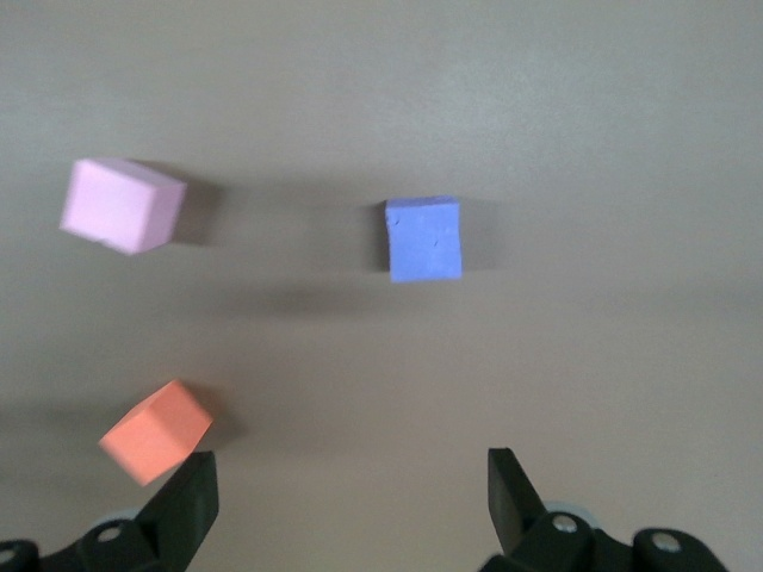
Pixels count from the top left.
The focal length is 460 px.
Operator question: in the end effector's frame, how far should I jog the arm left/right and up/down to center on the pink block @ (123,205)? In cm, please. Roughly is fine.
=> left by 20; up by 10
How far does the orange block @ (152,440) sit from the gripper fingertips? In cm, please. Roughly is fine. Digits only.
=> 35
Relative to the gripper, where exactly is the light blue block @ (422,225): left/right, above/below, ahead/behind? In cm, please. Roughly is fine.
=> right by 4; up by 8; forward by 22
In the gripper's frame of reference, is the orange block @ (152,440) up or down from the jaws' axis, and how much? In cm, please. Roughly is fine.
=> down by 12
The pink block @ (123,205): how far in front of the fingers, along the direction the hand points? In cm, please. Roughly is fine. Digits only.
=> 22
